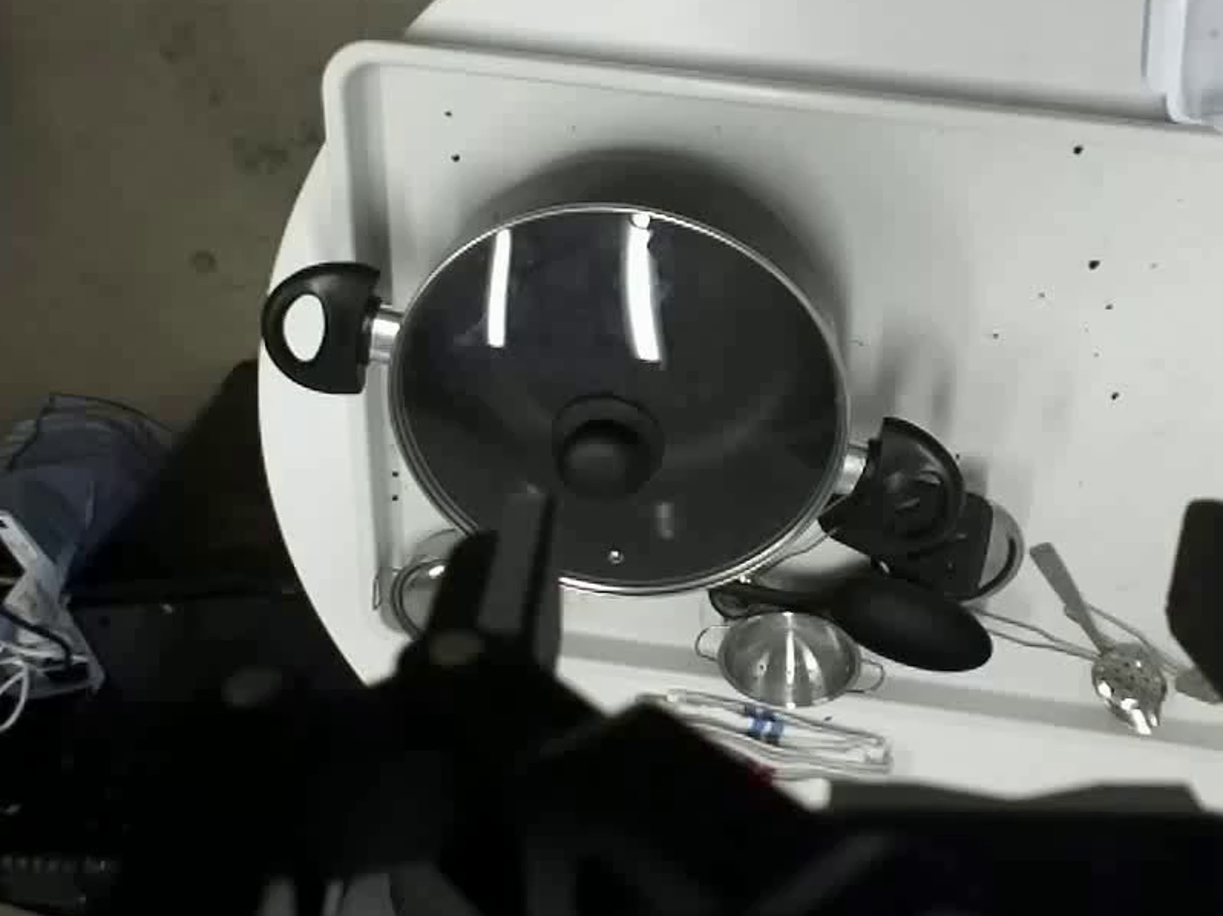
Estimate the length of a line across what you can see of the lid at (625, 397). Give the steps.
Physical span ≈ 24.6 cm
Opposite edges: (421, 290), (824, 502)
Apparent span = √((824 − 421)² + (502 − 290)²) = 455 px
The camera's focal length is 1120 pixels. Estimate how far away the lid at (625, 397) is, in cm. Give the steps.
Distance = focal length × physical span / apparent span = 1120 × 24.6 / 455 = 60.6 cm
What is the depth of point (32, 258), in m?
1.552
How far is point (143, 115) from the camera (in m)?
1.416
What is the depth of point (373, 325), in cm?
60.9
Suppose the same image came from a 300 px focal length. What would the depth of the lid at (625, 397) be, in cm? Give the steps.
Distance = focal length × physical span / apparent span = 300 × 24.6 / 455 = 16.2 cm
